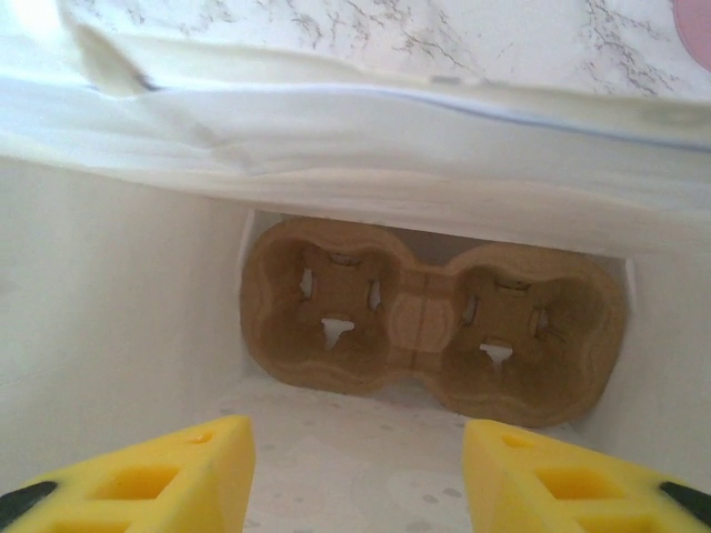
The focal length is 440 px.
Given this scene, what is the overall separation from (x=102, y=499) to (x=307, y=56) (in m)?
0.300

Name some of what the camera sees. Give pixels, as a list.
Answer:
- brown two-cup carrier (427,322)

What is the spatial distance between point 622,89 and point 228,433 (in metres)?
0.311

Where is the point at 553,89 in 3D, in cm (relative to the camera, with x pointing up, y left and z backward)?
(11.6, -12.7, -28.0)

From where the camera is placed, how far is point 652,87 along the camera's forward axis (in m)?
0.274

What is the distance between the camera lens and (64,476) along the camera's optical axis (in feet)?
0.213

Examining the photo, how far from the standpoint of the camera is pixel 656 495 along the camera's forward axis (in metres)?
0.060

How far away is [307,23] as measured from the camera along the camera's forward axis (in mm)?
300

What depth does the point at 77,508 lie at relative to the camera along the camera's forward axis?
58mm

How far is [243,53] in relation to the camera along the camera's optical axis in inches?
12.06

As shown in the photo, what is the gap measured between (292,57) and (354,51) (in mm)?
43

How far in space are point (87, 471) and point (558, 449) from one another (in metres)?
0.076

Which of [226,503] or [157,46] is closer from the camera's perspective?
[226,503]

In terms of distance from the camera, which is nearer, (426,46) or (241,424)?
(241,424)

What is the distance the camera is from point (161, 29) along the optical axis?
0.314 m

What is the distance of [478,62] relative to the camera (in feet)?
0.941

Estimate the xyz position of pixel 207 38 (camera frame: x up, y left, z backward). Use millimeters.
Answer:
(165, 106, -310)

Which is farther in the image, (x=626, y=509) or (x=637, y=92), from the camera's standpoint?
(x=637, y=92)
